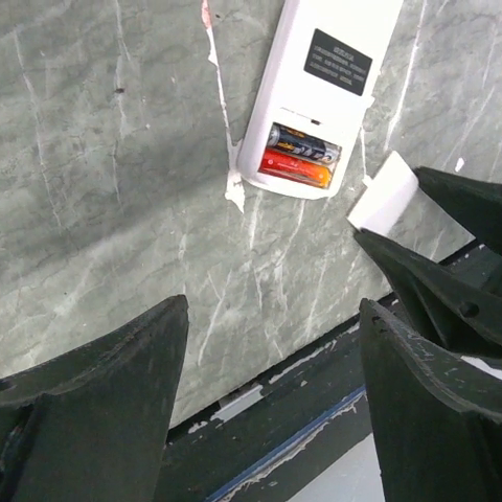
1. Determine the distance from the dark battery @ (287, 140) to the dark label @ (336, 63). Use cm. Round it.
4 cm.
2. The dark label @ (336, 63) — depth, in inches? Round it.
8 in.
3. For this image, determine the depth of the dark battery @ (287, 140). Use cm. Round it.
20 cm.
